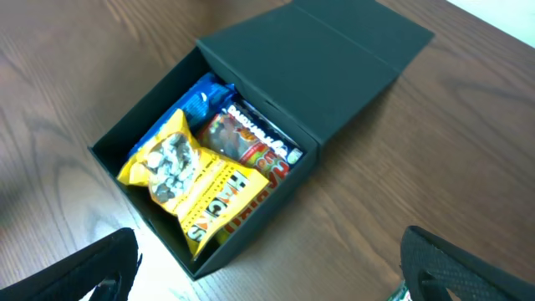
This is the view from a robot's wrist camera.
<question>Along the approach direction, how far is the yellow snack packet at x=203, y=187 past the fingertips?</question>
<answer>18.3 cm.</answer>
<question>Is the yellow snack packet at x=203, y=187 on the gripper's right or left side?</question>
<answer>Left.</answer>
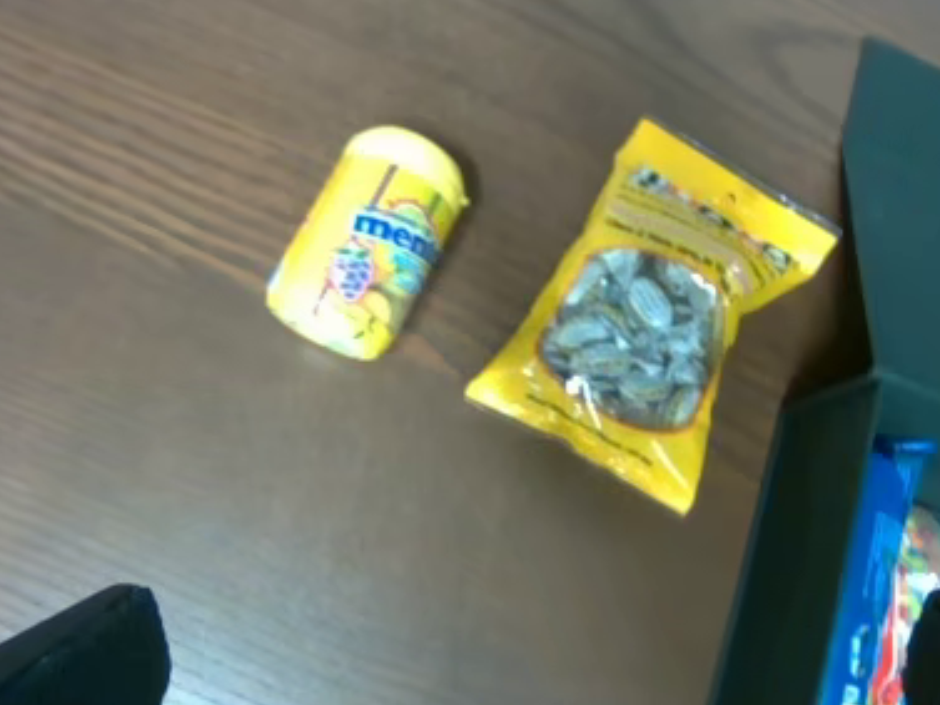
<question>Along the approach direction, how far is the yellow snack packet at x=699, y=245 past the fingertips?</question>
<answer>28.8 cm.</answer>
<question>Is the small yellow can at x=360, y=257 on the gripper's right or left side?</question>
<answer>Left.</answer>
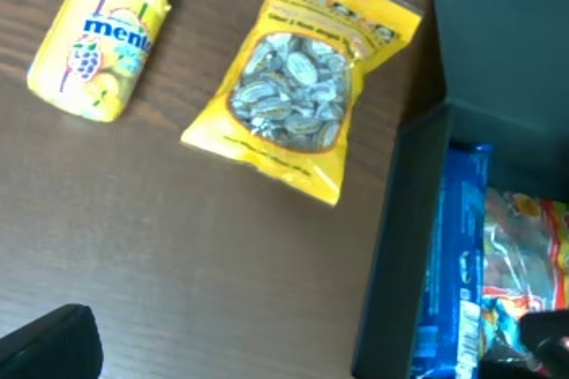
<question>Along the approach direction, how far is the small yellow can at x=93, y=52 past the fingertips?</question>
<answer>22.4 cm.</answer>
<question>Is the small yellow can at x=93, y=52 on the gripper's right or left side?</question>
<answer>Left.</answer>
